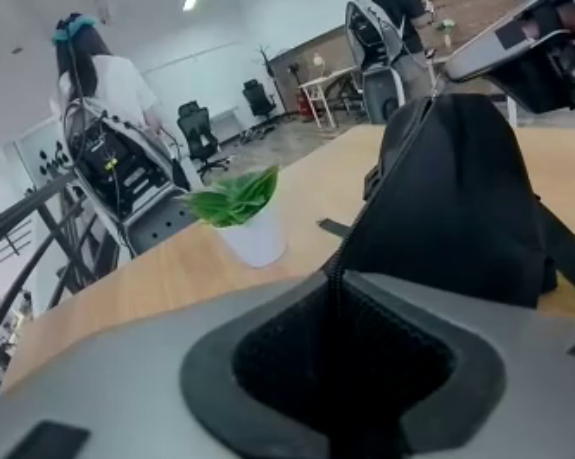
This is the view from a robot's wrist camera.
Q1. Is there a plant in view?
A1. Yes.

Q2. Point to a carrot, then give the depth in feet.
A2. There isn't a carrot in this view.

